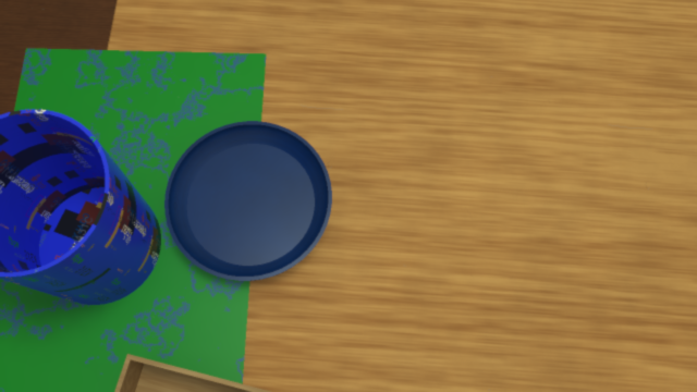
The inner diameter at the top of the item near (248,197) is 15.3cm.
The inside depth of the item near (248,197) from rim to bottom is 1.6cm.
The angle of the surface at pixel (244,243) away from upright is 90°.
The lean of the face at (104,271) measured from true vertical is 2°.
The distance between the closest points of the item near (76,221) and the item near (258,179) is 1.1cm.
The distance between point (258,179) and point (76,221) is 17.9cm.
